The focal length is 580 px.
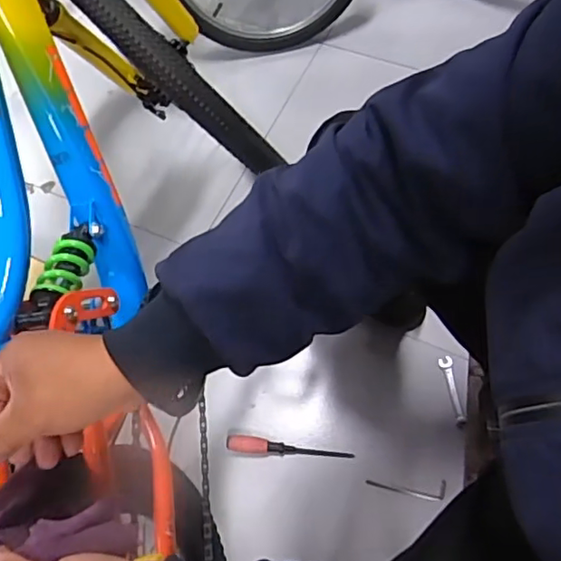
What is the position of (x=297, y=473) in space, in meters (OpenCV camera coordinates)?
(0.027, 0.303, 0.905)

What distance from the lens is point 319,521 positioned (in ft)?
2.825

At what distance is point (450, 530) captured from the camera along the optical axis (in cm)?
47.5

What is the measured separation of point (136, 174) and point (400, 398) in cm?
68.6

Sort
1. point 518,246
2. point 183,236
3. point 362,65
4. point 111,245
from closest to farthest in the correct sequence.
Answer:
1. point 518,246
2. point 111,245
3. point 183,236
4. point 362,65

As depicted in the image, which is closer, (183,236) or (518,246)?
(518,246)

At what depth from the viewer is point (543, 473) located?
308mm

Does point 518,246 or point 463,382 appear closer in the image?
point 518,246

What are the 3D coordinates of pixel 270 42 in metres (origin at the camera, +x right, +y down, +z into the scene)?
(-0.023, -0.543, 1.310)

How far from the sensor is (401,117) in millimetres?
378

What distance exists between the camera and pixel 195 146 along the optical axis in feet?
3.948

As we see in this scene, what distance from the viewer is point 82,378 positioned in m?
0.391

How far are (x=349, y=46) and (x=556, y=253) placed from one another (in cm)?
113.3

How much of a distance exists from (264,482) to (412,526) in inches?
9.07

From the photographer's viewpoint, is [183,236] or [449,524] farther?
[183,236]

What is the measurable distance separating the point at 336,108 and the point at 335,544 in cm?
85.5

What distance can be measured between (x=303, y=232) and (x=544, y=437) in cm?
18.9

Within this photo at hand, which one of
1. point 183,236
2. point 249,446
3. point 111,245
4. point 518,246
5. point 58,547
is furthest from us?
point 183,236

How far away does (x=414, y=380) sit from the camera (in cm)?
96.9

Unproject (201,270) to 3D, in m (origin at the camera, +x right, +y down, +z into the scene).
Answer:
(-0.054, -0.007, 0.395)

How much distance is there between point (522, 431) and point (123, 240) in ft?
1.578

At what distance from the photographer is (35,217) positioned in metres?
1.185

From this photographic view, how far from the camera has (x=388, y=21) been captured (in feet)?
4.343
